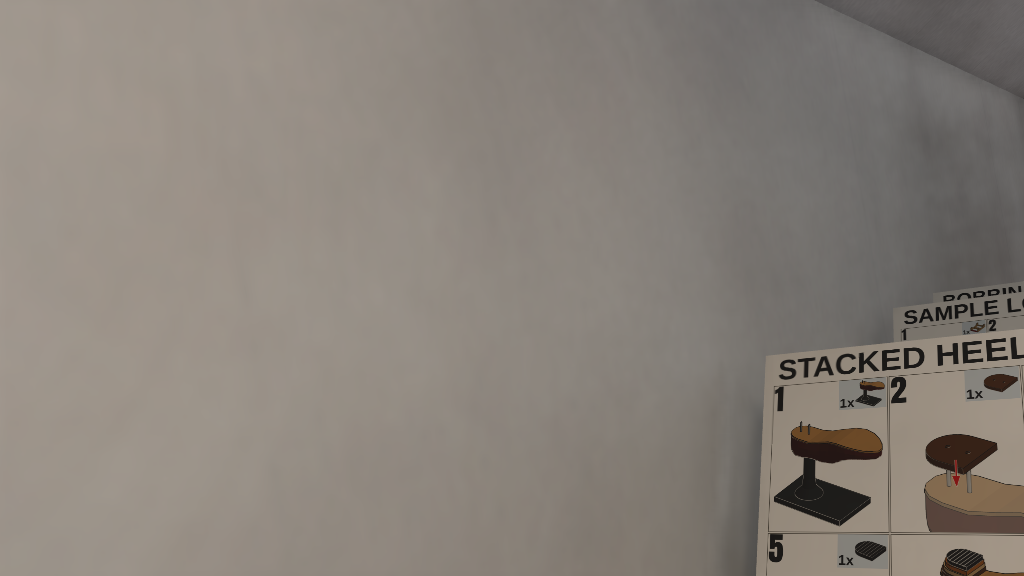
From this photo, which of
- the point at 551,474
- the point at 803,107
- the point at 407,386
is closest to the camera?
the point at 407,386

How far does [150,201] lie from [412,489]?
0.216 m

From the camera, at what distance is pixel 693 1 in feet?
3.162

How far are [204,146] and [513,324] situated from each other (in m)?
0.251

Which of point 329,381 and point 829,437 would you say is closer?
point 329,381

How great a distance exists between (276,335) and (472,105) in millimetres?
234

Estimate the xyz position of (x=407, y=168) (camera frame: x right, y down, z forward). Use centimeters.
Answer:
(-6.3, -7.2, 58.5)

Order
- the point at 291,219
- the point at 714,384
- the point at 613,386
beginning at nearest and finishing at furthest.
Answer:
1. the point at 291,219
2. the point at 613,386
3. the point at 714,384

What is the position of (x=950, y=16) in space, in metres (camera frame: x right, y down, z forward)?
(0.765, -0.473, 1.698)

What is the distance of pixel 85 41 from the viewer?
0.426 meters

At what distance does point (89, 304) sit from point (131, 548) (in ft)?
0.342

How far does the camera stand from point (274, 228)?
496 mm

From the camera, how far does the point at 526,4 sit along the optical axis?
2.352 feet

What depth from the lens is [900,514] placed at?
0.763 m

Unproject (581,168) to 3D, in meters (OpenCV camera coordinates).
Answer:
(0.053, -0.092, 0.747)

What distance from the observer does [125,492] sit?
411mm

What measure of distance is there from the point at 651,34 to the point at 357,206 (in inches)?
17.09

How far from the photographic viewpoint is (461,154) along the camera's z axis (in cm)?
62.9

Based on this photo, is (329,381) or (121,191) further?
(329,381)

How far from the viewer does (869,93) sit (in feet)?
4.708

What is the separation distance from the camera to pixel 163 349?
0.435m

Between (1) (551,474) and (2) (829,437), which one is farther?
(2) (829,437)

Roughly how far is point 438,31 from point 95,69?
0.825 feet
